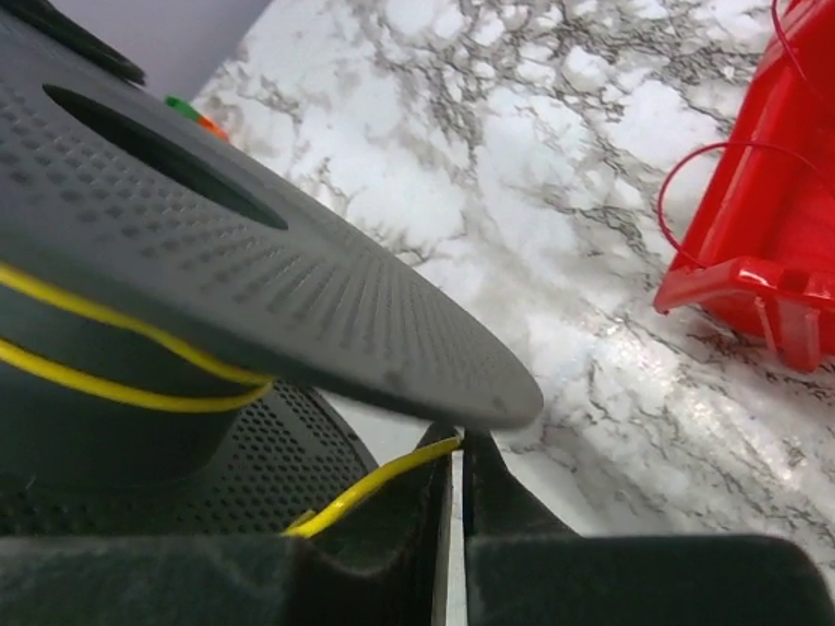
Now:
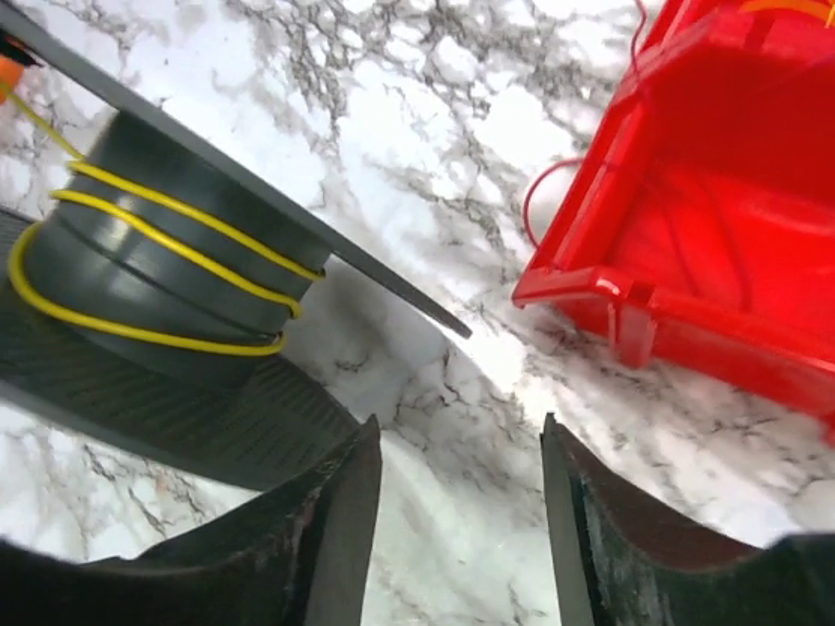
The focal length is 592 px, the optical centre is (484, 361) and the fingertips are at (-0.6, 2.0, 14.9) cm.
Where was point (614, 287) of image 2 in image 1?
[760, 278]
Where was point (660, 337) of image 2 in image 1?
[831, 331]
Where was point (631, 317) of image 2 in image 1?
[787, 311]
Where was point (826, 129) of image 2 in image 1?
out of view
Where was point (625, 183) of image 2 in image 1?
[777, 162]
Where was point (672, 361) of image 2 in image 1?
out of view
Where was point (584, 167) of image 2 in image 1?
[728, 151]
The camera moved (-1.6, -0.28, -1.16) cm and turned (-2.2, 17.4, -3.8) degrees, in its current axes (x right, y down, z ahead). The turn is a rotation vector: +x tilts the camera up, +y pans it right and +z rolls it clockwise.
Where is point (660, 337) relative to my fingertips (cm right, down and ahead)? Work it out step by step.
In image 1: (831, 331)
Lens distortion: small, but the shift is too small to rely on once the turn is undone
Estimated depth ≈ 22.6 cm
Right of the camera = (x - centre x) · depth / focal length = (660 - 484) · 22.6 / 592 = 6.7 cm
Down from the camera = (y - centre y) · depth / focal length = (337 - 361) · 22.6 / 592 = -0.9 cm
Offset = (right, down, depth) - fingertips = (6.7, -0.9, 22.6) - (-0.6, 2.0, 14.9) = (7.3, -2.9, 7.7) cm
Between the fingers? no
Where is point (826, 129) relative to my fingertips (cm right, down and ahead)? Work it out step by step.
In image 1: out of view, so can't triangulate
Estimated depth ≈ 23.1 cm
Right of the camera ≈ 13.6 cm
Down from the camera ≈ -9.2 cm
Offset = (right, down, depth) - fingertips = (13.6, -9.2, 23.1) - (-0.6, 2.0, 14.9) = (14.2, -11.2, 8.2) cm
Between the fingers? no
